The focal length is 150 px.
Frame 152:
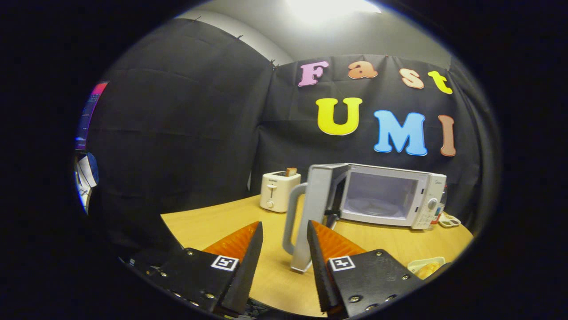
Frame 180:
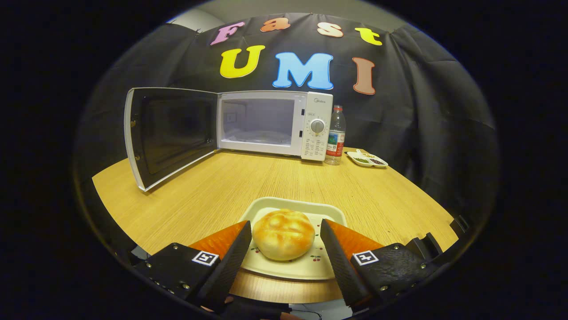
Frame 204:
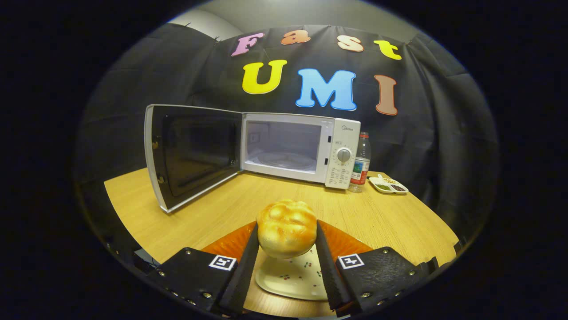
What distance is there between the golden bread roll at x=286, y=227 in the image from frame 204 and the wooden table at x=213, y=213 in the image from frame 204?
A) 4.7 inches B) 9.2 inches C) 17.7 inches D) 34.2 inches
B
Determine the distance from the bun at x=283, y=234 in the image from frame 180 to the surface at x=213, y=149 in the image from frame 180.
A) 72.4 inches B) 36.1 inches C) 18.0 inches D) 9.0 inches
C
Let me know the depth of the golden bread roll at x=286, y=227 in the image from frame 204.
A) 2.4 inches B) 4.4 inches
B
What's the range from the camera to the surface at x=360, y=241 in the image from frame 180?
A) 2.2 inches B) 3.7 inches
B
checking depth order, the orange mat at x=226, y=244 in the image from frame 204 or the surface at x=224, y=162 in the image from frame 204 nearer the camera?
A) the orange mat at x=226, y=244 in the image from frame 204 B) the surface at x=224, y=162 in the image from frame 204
A
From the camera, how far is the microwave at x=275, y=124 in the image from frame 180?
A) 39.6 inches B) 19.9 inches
B
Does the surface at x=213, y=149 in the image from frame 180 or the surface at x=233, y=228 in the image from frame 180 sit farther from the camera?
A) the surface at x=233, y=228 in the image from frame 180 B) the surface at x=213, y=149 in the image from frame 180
B
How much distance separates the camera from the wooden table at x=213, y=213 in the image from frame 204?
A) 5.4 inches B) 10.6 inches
B
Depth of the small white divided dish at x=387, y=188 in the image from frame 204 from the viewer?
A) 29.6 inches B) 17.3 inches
B
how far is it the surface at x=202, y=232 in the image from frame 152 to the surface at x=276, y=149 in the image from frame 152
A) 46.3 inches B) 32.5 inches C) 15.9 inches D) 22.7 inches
B
